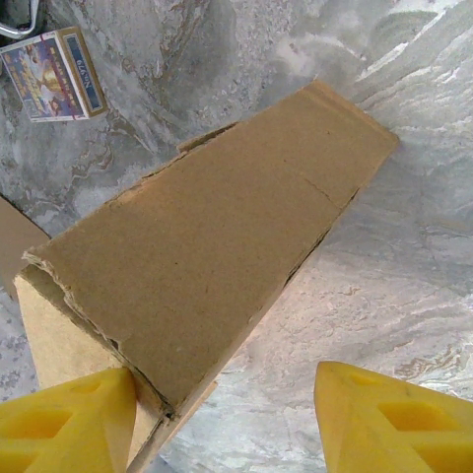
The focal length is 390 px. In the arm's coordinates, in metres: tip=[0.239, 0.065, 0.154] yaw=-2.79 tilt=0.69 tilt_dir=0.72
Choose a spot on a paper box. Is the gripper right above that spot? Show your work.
Paper box: pixel (156, 286)
Where the gripper would land: (226, 382)
Gap right in the picture ~ -0.024 m
Gap up in the picture ~ 0.015 m
Picture right, in the arm's axes = (cos(yaw), sin(yaw)) = (cos(-2.79), sin(-2.79)) = (-0.939, -0.344)
Picture up, in the arm's axes = (-sin(yaw), cos(yaw)) = (0.344, -0.939)
Move = gap right * picture right + gap up * picture up = -0.024 * (-0.939, -0.344) + 0.015 * (0.344, -0.939) = (0.028, -0.006) m
Target = tip + move = (0.239, 0.065) + (0.028, -0.006) = (0.267, 0.059) m
Distance to move = sqrt(0.028**2 + (-0.006)**2) = 0.029 m
Lined up (within 0.02 m)? 0.029 >= 0.02, so no
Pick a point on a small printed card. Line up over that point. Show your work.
Small printed card: pixel (48, 66)
Where the gripper would land: (226, 382)
Gap right in the picture ~ -0.247 m
Gap up in the picture ~ 0.013 m
Picture right, in the arm's axes = (cos(yaw), sin(yaw)) = (cos(-2.79), sin(-2.79)) = (-0.939, -0.344)
Picture up, in the arm's axes = (-sin(yaw), cos(yaw)) = (0.344, -0.939)
Move = gap right * picture right + gap up * picture up = -0.247 * (-0.939, -0.344) + 0.013 * (0.344, -0.939) = (0.236, 0.073) m
Target = tip + move = (0.239, 0.065) + (0.236, 0.073) = (0.475, 0.138) m
Distance to move = sqrt(0.236**2 + 0.073**2) = 0.247 m
Lined up to begin with (within 0.02 m)? 0.247 >= 0.02, so no
